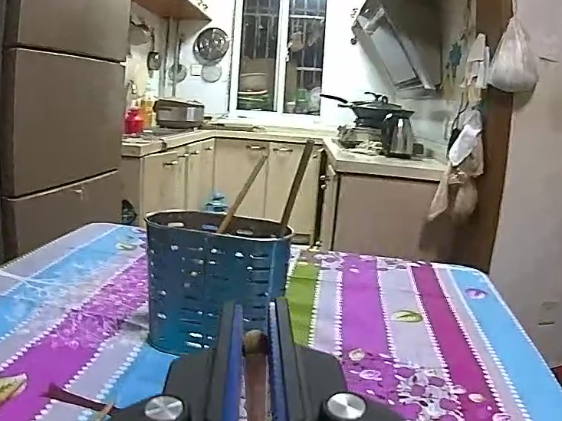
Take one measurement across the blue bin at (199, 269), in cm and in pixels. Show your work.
Actual span ≈ 14.1 cm
Edge pixels: (149, 282), (286, 282)
Apparent span = 286 − 149 = 137 px
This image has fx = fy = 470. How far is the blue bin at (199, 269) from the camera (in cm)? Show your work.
Distance from the camera = focal length × actual span ÷ apparent span = 470 × 14.1 ÷ 137 = 48.4 cm
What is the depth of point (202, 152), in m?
3.032
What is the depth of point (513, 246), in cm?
153.0
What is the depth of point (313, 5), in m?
3.590
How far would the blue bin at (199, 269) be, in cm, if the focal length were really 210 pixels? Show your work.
Distance from the camera = focal length × actual span ÷ apparent span = 210 × 14.1 ÷ 137 = 21.6 cm
